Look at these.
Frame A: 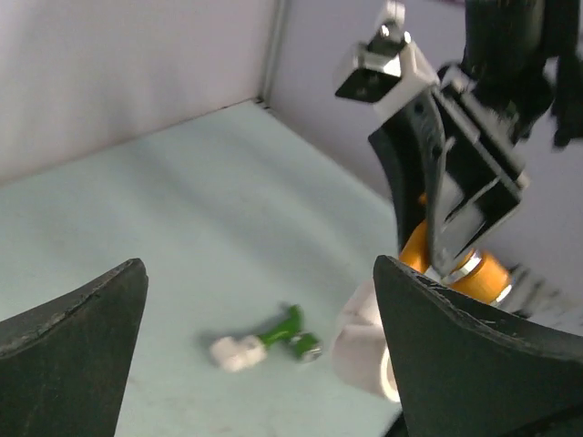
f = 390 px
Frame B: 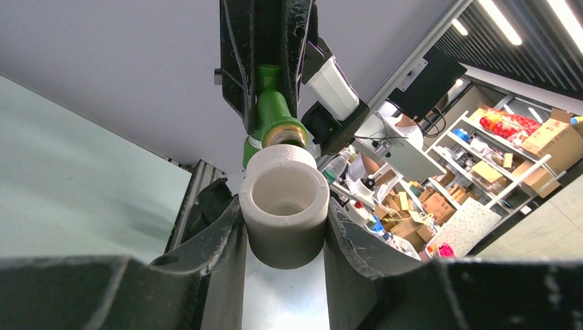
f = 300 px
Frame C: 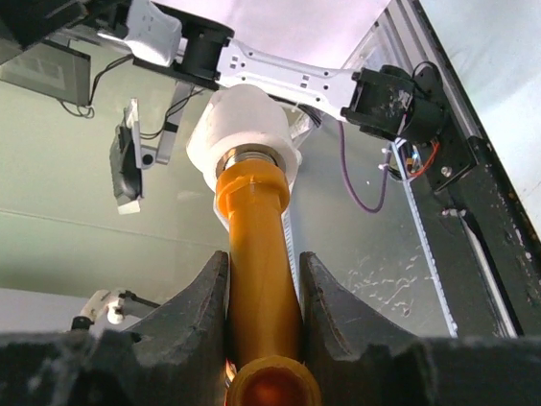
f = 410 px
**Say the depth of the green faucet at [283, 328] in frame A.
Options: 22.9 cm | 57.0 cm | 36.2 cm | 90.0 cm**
57.0 cm

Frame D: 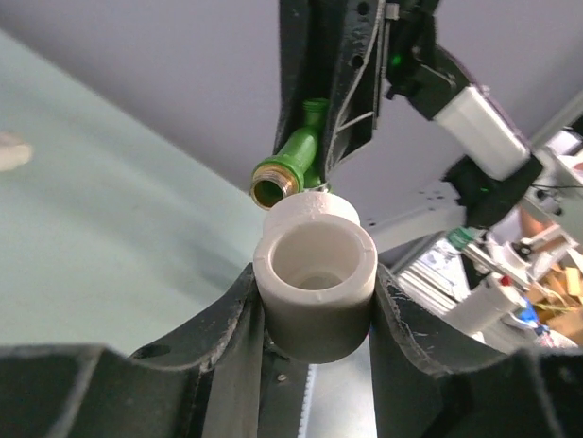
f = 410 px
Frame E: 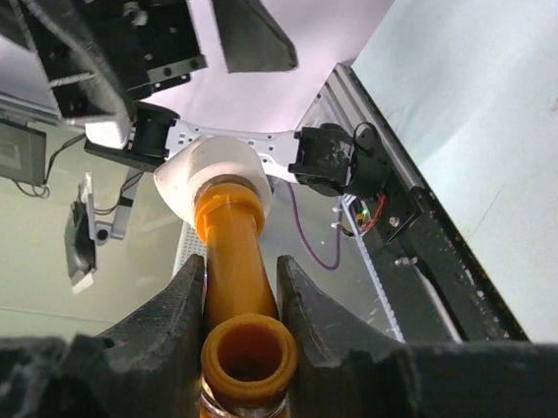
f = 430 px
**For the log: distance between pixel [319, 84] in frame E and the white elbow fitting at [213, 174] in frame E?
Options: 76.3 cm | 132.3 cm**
76.3 cm

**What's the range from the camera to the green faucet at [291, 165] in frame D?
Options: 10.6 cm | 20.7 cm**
20.7 cm

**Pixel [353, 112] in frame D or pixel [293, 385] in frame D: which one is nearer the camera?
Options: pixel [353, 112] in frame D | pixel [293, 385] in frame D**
pixel [353, 112] in frame D

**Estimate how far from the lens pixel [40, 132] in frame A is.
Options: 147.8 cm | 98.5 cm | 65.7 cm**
65.7 cm

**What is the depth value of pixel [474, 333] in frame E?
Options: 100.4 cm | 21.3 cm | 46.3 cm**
46.3 cm

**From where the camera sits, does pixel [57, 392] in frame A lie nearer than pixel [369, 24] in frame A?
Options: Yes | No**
Yes

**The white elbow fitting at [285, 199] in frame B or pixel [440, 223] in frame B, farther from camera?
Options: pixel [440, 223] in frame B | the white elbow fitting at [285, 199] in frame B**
pixel [440, 223] in frame B

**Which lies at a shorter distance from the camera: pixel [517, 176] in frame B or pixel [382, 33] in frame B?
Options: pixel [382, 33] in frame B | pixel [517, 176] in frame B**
pixel [382, 33] in frame B

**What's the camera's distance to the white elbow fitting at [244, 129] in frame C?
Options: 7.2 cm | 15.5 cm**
15.5 cm

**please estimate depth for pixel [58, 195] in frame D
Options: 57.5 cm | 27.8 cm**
57.5 cm

